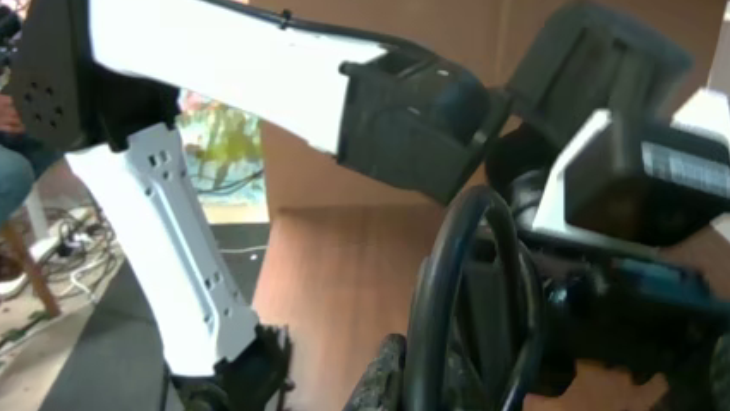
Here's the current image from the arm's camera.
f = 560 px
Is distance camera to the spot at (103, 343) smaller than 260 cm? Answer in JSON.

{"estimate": true}

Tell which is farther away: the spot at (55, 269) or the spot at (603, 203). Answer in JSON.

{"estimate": "spot at (55, 269)"}

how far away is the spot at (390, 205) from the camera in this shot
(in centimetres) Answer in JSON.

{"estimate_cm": 107.2}

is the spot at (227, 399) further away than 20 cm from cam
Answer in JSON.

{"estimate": true}

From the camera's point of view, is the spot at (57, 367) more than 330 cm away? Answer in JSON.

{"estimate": false}

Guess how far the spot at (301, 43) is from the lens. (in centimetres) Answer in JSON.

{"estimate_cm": 30.5}

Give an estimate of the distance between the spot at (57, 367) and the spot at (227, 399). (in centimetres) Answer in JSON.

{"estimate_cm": 174.2}

